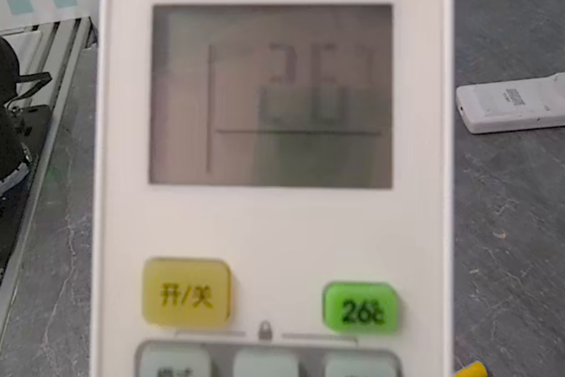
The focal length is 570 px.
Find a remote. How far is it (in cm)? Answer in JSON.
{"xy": [273, 230], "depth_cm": 8.4}
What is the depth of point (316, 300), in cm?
8.3
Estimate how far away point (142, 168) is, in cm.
8.6
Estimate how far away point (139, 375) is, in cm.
8.4
